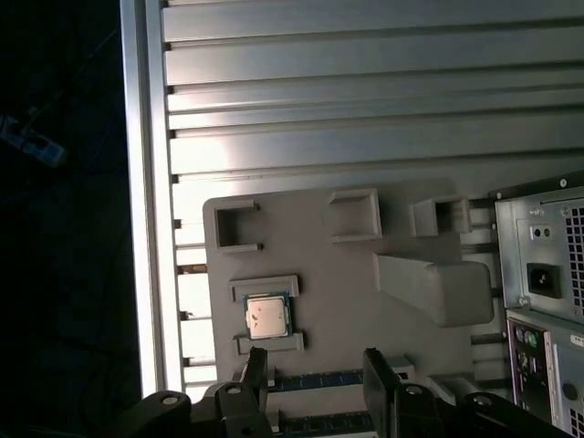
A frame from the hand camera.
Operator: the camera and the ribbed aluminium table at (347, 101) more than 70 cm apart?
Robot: No.
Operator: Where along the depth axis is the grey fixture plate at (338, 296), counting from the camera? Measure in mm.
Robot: 309 mm.
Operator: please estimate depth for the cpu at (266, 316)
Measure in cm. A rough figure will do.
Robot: 29 cm.
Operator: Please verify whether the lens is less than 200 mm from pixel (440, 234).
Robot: No.
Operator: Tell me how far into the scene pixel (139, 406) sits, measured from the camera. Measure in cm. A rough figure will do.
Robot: 10 cm.
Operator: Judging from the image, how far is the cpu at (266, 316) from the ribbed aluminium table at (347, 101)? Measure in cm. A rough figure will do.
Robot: 20 cm.
